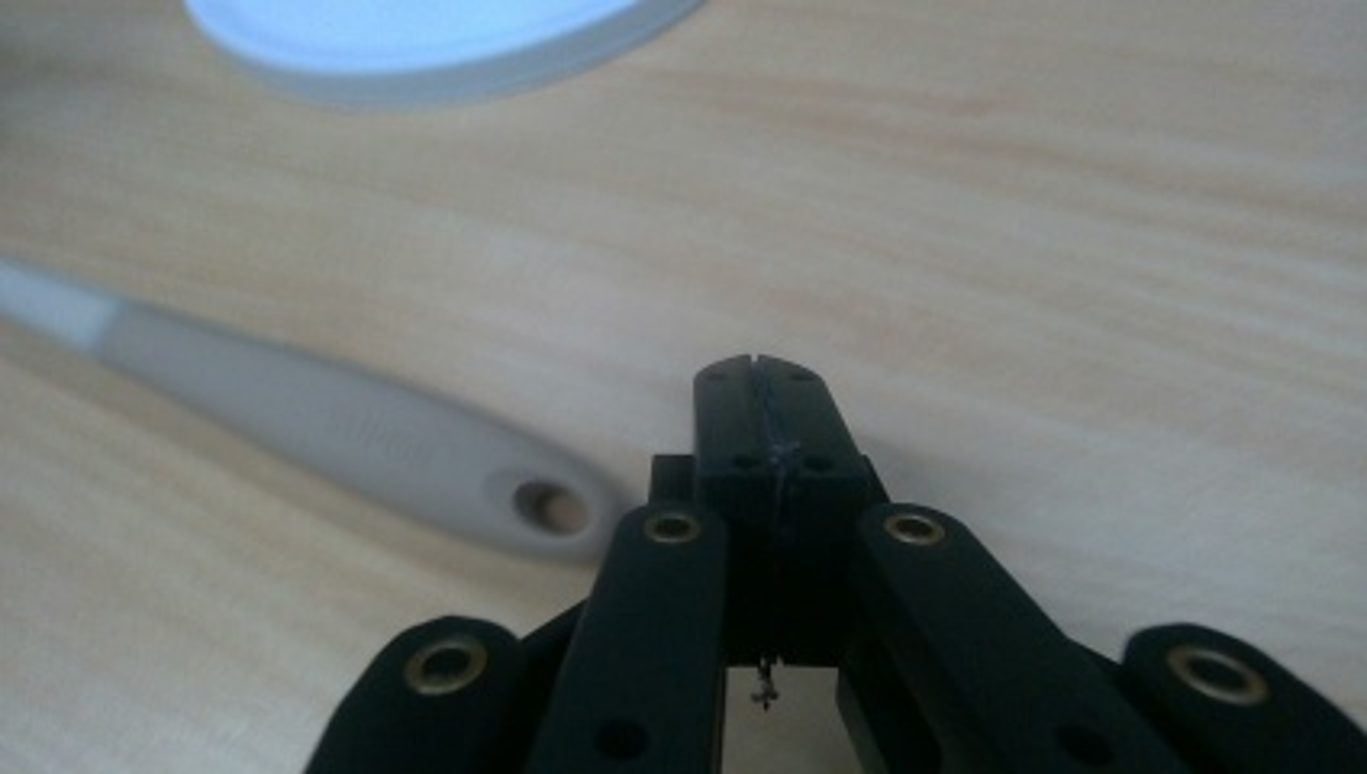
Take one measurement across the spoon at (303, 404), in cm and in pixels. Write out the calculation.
True size ≈ 2.4 cm
Endpoints: (284, 454), (322, 357)
Size in pixels = √((322 - 284)² + (454 - 357)²) = 104 px
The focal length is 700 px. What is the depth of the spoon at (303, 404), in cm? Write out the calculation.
Depth = focal length · true size / size in pixels = 700 · 2.4 / 104 = 16.2 cm
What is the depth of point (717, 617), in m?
0.060
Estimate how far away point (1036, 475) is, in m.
0.127
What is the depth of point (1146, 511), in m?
0.122
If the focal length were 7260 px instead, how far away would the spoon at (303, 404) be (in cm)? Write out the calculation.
Depth = focal length · true size / size in pixels = 7260 · 2.4 / 104 = 167.5 cm
